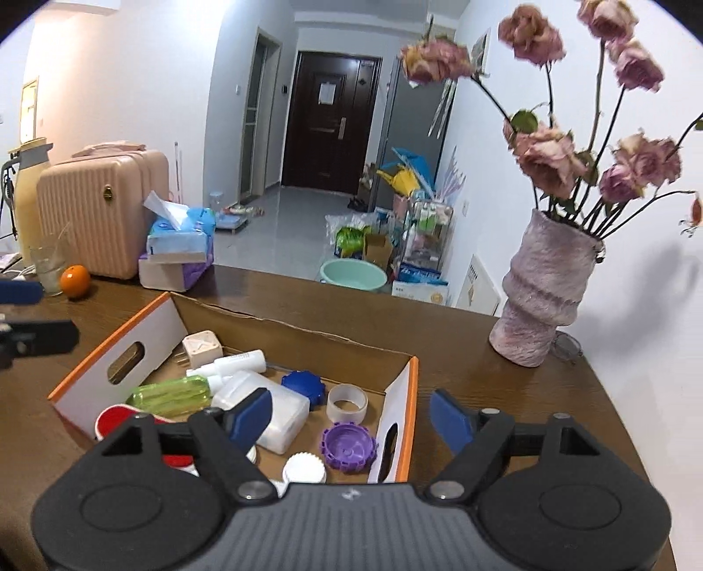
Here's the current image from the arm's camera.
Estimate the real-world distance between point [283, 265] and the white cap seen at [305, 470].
Approximately 229.9 cm
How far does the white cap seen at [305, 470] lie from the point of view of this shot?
Approximately 27.4 cm
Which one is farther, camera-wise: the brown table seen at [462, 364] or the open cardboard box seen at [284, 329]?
The brown table
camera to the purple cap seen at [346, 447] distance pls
Approximately 30.6 cm
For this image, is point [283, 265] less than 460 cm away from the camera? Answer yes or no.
Yes
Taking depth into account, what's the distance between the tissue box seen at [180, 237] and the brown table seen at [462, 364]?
Approximately 47.2 cm
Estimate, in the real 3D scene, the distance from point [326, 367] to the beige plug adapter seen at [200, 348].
Approximately 15.5 cm
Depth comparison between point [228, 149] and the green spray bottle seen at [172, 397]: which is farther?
Point [228, 149]
